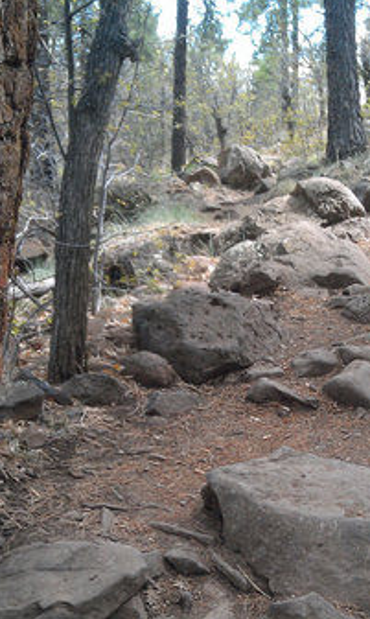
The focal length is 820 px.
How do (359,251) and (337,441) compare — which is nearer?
(337,441)

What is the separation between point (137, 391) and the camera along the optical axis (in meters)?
5.26

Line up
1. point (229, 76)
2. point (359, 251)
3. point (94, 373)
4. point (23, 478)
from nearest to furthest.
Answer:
1. point (23, 478)
2. point (94, 373)
3. point (359, 251)
4. point (229, 76)

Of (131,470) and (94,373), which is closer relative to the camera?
(131,470)

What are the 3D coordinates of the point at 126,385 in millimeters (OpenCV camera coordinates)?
(-374, 489, 5252)

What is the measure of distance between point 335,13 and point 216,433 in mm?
8953

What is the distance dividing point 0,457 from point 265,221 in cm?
577

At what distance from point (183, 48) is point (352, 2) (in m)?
5.28

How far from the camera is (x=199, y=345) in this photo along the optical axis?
17.9 ft

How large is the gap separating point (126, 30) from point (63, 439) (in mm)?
2735

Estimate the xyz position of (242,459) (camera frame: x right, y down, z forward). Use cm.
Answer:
(29, 76, 410)

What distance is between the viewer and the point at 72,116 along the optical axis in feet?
18.4

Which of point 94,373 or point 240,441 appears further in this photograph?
point 94,373

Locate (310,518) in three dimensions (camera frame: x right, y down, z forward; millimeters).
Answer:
(482, 807, 3106)

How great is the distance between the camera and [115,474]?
159 inches

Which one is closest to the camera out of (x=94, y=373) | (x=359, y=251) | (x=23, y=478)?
(x=23, y=478)

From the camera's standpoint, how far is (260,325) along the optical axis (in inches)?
231

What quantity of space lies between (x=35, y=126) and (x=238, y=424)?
3.93 m

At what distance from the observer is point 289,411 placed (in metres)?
4.73

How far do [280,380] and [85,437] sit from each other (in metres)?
1.39

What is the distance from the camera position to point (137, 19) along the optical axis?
8.64m

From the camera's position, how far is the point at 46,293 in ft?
24.1

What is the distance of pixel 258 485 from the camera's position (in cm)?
340
